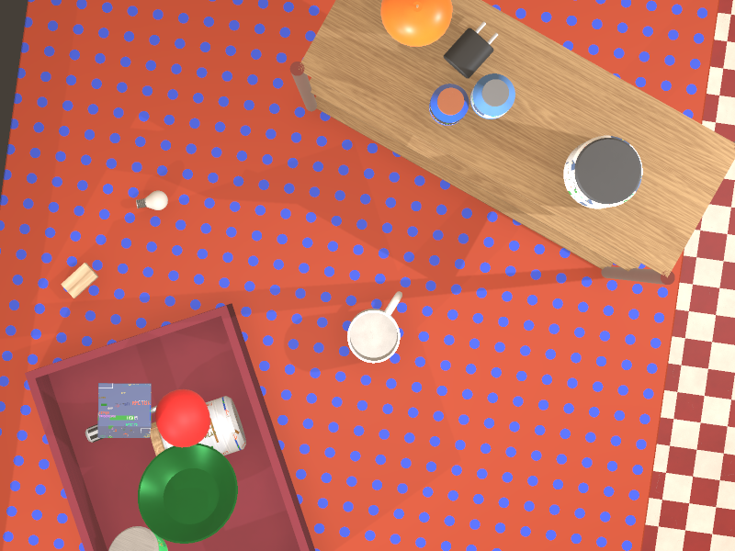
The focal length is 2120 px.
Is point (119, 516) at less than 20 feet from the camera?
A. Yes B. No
A.

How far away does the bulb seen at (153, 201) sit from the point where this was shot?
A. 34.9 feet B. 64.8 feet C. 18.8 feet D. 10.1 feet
D.

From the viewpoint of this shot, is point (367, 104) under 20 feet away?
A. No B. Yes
B.

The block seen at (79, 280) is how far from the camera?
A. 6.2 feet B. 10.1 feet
B.

